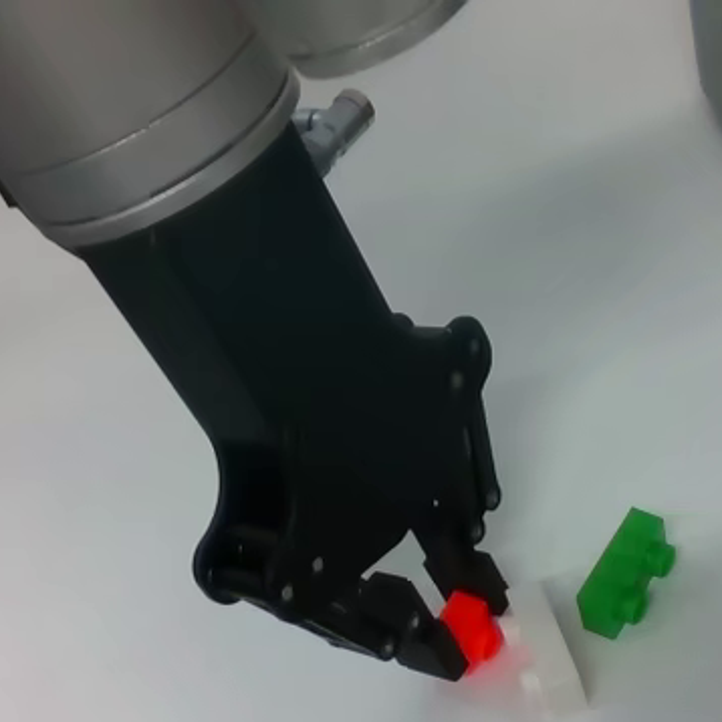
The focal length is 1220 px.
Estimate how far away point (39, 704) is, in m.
0.356
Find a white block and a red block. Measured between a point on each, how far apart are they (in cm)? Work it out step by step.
White block: pixel (553, 668), depth ≈ 30.9 cm
Red block: pixel (468, 624), depth ≈ 31.5 cm
Offset in the image plane ≈ 2.4 cm
Depth offset = 31.5 − 30.9 = 0.6 cm
Distance = √(offset in the image plane² + depth offset²) = √(2.4² + 0.6²) = 2.5 cm
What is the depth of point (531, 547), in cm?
34.1
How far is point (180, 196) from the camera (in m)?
0.198
